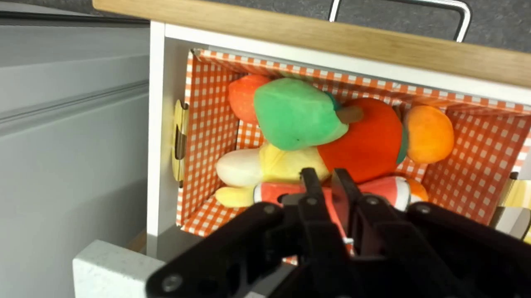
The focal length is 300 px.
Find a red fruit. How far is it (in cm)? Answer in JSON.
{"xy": [365, 145], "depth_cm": 26.6}
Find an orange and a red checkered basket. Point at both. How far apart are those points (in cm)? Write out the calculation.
Orange: at (429, 134), depth ≈ 27.6 cm
Red checkered basket: at (211, 104), depth ≈ 30.0 cm
Gap in the image plane ≈ 20.4 cm
Depth gap = 30.0 - 27.6 = 2.4 cm
Distance = √(gap in the image plane² + depth gap²) = √(20.4² + 2.4²) = 20.5 cm
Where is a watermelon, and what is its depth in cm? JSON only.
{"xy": [278, 189], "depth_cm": 28.1}
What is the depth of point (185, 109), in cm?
26.7
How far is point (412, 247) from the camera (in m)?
0.092
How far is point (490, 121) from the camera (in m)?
0.246
